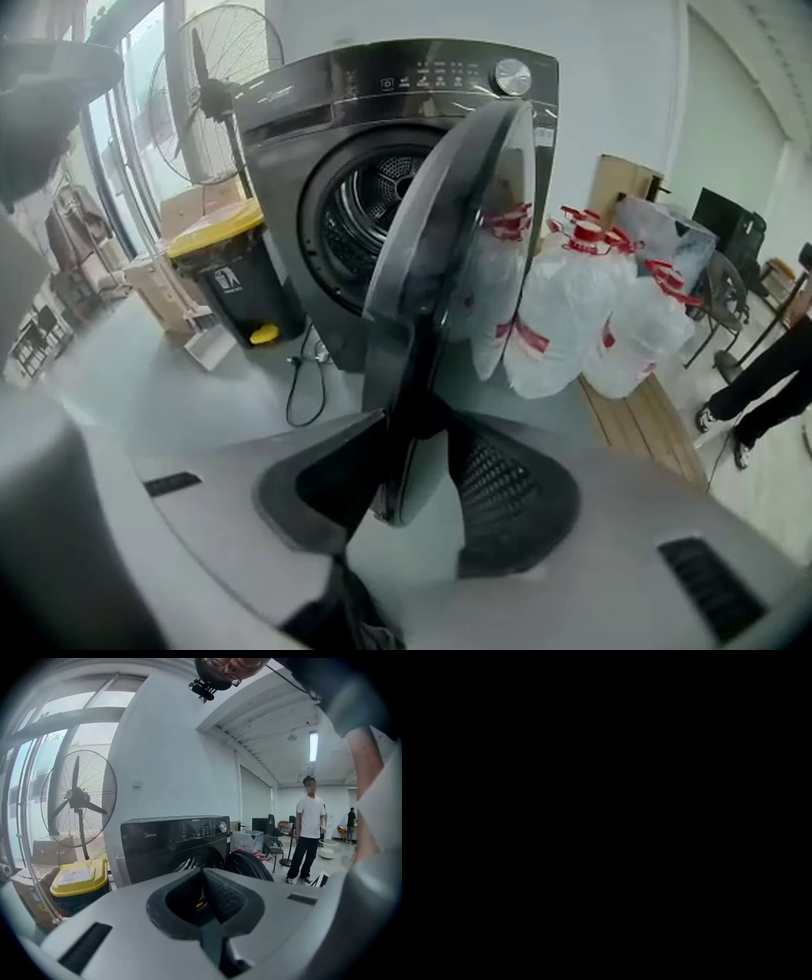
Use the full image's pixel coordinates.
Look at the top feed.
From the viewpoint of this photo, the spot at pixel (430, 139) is 30.6 cm away.
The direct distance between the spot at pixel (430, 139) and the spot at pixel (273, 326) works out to 95.8 cm.
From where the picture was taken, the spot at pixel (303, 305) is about 60.2 cm away.
